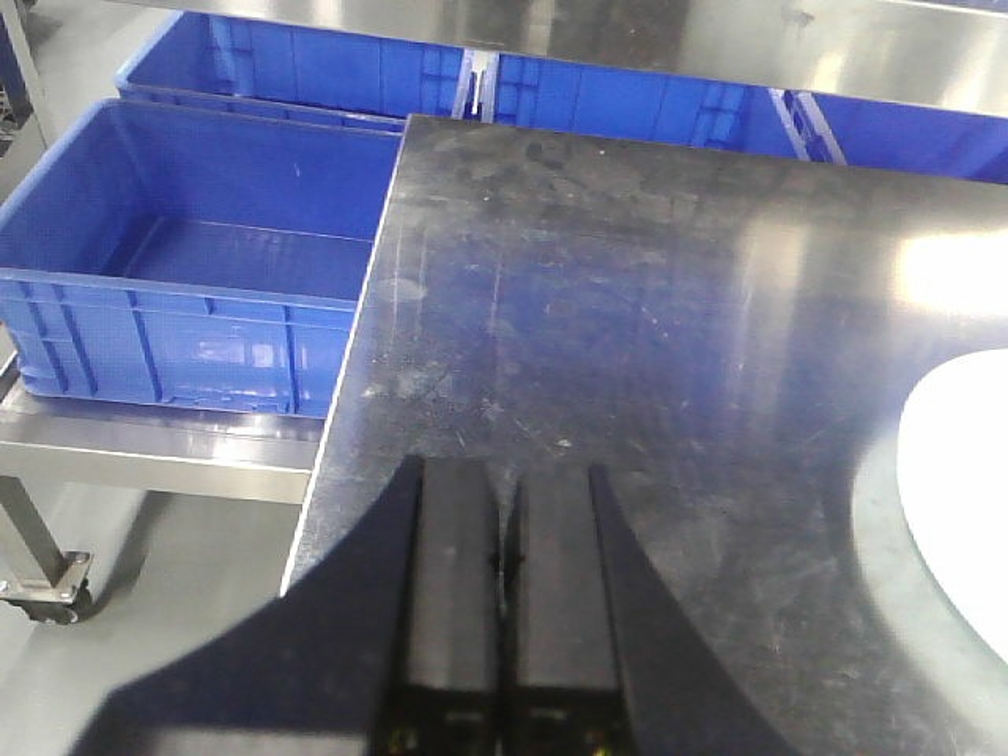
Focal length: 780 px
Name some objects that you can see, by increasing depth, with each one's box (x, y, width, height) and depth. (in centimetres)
- white plate: [898, 350, 110, 312], 33.9 cm
- metal rack: [124, 0, 884, 117], 45.2 cm
- metal rack: [0, 332, 321, 290], 77.7 cm
- blue plastic crate: [0, 101, 400, 315], 100.0 cm
- blue plastic crate: [495, 55, 299, 103], 118.8 cm
- blue plastic crate: [117, 13, 346, 119], 127.4 cm

